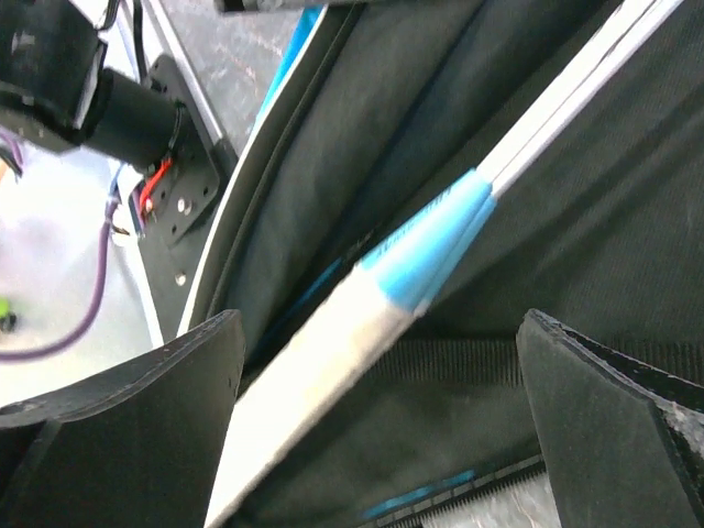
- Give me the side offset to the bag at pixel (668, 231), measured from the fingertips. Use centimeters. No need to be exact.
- 11cm to the right.
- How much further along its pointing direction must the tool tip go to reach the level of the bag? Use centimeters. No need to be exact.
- Roughly 4cm.
